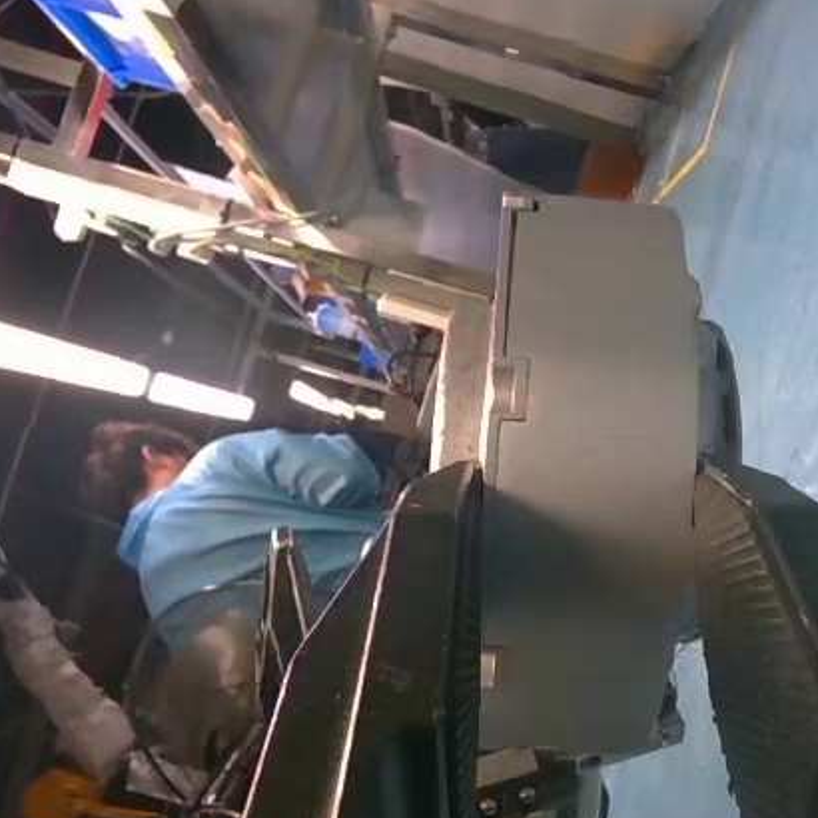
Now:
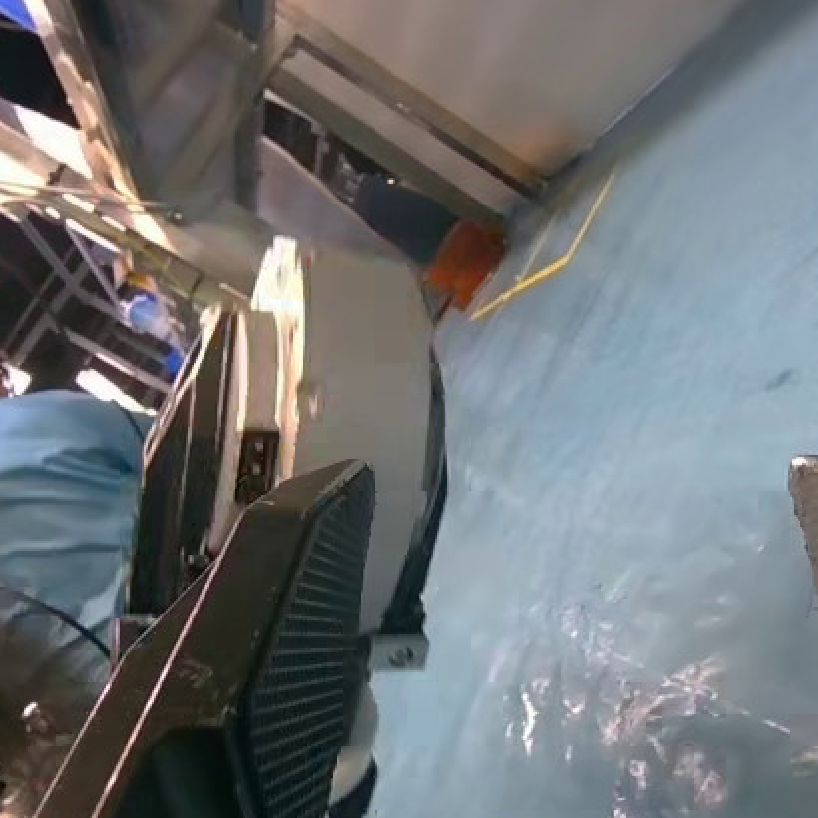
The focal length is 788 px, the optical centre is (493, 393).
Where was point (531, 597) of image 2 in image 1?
hidden
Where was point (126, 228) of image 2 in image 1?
[294, 242]
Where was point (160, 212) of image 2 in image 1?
[319, 219]
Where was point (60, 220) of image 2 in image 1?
[239, 252]
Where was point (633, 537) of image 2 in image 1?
out of view
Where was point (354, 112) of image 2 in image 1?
[466, 71]
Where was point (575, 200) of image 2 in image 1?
[703, 87]
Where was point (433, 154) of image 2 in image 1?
[551, 87]
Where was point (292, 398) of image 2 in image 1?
moved
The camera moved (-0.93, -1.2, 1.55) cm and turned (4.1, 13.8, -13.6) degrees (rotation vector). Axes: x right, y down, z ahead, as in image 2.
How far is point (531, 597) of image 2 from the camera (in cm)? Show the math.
Match in image 1: hidden, so can't triangulate
Depth by eye: about 36.7 cm
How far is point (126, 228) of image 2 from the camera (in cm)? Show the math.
Match in image 1: (294, 242)
Lens distortion: small
With the camera's turn undone = (294, 242) rotated by (-4.1, -13.8, 13.6) degrees = (120, 219)
Parallax in y = 219 - 228 = -9 px, too small to triangulate
Depth by eye: about 88.5 cm
